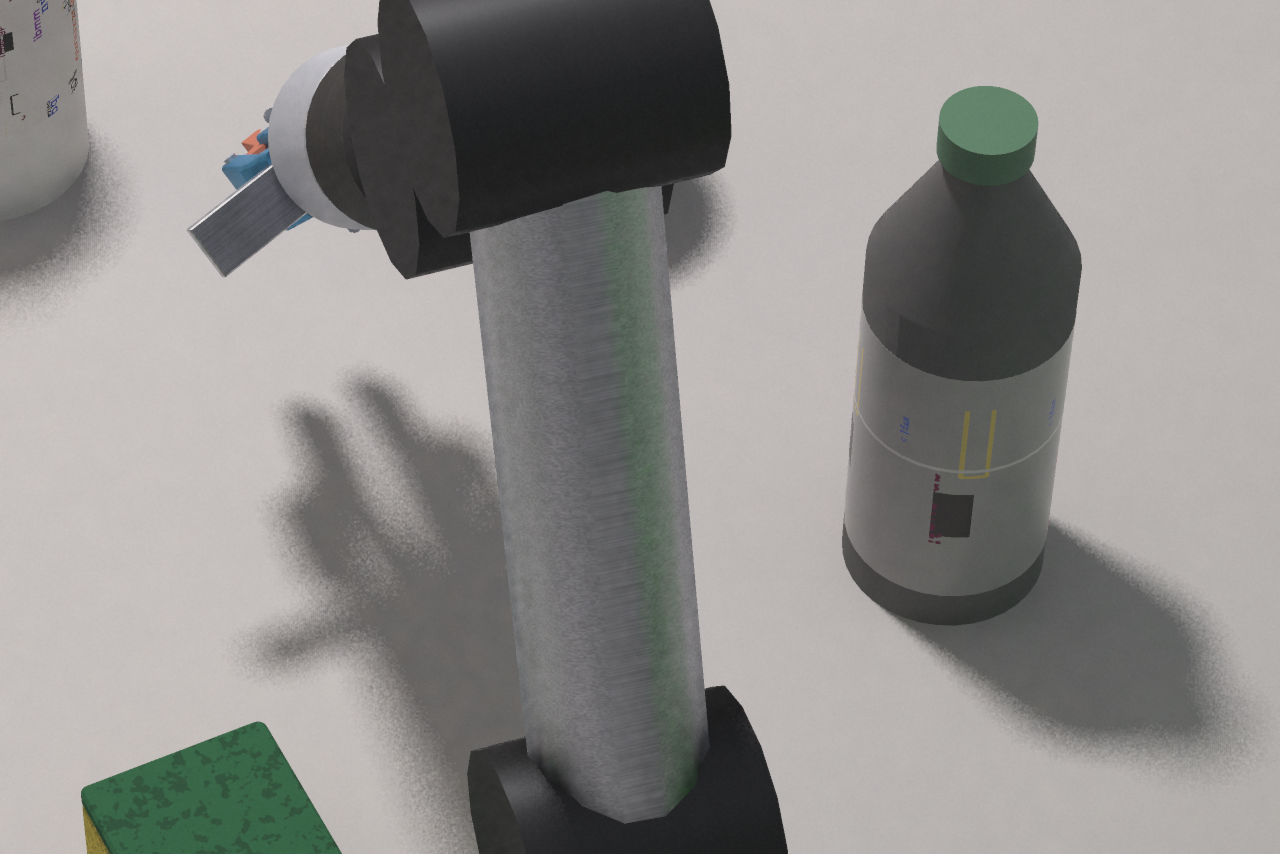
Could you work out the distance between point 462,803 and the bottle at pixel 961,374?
0.2 metres
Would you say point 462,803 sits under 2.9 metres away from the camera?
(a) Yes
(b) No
(a)
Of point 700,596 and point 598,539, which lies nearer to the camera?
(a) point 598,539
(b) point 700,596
(a)
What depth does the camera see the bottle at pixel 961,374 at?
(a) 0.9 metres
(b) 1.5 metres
(b)
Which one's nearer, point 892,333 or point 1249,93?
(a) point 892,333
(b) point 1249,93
(a)
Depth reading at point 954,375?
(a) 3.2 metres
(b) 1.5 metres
(b)
